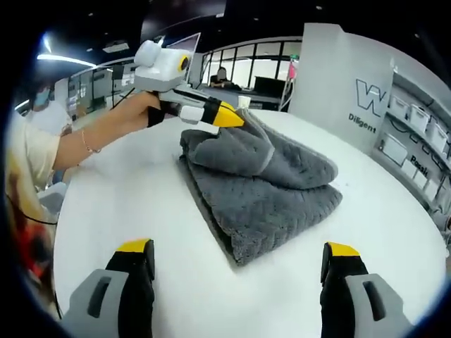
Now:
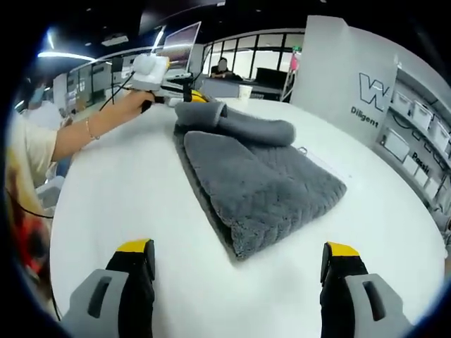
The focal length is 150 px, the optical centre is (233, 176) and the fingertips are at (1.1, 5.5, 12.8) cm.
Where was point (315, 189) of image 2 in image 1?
[311, 199]
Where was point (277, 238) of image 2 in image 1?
[274, 245]
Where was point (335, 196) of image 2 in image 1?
[331, 205]
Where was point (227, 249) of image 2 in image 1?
[228, 256]
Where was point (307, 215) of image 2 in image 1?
[302, 223]
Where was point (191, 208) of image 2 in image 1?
[192, 216]
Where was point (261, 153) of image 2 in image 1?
[259, 164]
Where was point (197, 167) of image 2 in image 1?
[199, 178]
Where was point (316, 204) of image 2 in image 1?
[312, 213]
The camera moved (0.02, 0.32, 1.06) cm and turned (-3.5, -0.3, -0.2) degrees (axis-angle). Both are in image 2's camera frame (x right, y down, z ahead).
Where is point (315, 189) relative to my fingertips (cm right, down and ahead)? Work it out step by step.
Same point in image 1: (311, 199)
Lens distortion: too large to triangulate
Depth by eye ≈ 20.8 cm
Right of the camera ≈ 12.7 cm
Down from the camera ≈ 2.1 cm
From the fingertips = (right, down, depth) - fingertips = (12.7, 2.1, 20.8) - (1.1, 5.5, 12.8) = (11.6, -3.4, 8.0) cm
Is that point where the fingertips would close? no
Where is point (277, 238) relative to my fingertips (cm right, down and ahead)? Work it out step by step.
Same point in image 1: (274, 245)
Lens distortion: small
With the camera's turn undone = (274, 245) rotated by (3.5, 0.3, 0.2) degrees = (274, 234)
Shift in y = 234 - 238 = -4 px, too small to triangulate
Depth by eye ≈ 13.9 cm
Right of the camera ≈ 4.4 cm
Down from the camera ≈ 6.4 cm
From the fingertips = (right, down, depth) - fingertips = (4.4, 6.4, 13.9) - (1.1, 5.5, 12.8) = (3.3, 0.9, 1.1) cm
Is that point where the fingertips would close? maybe
